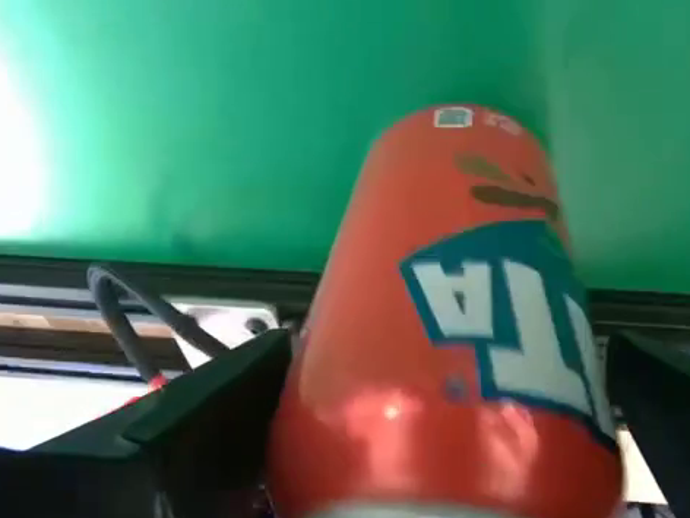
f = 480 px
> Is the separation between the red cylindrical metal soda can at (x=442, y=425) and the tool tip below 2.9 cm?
No
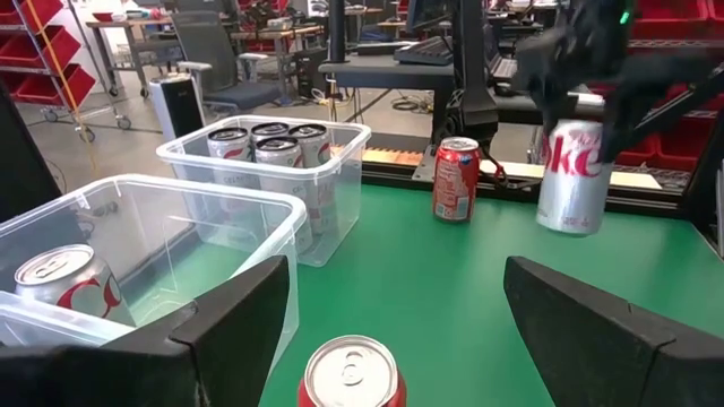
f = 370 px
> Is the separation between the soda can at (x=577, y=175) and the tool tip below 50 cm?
Yes
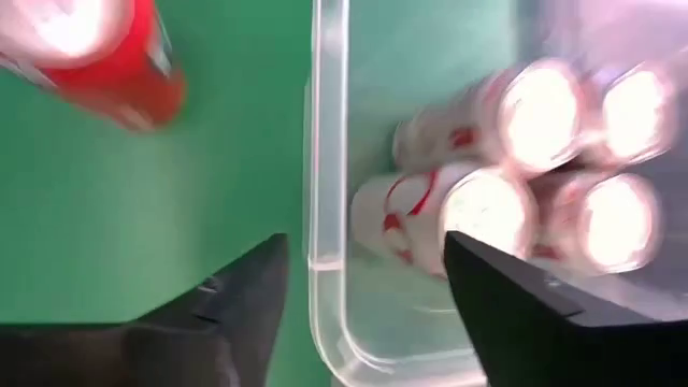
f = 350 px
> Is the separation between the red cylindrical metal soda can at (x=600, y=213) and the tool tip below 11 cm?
No
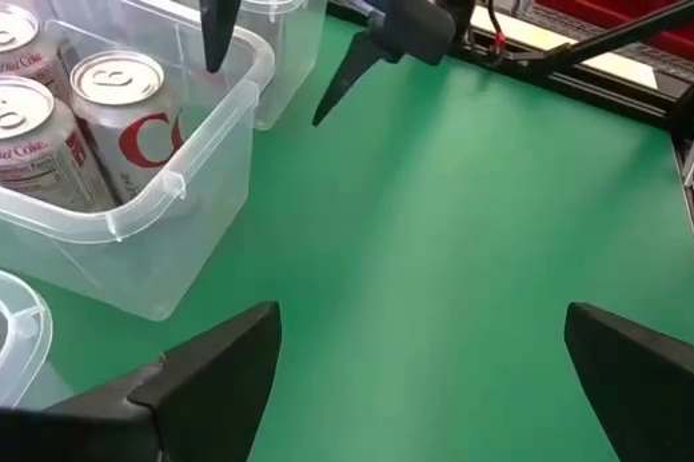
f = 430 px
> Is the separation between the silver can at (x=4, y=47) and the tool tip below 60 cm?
Yes
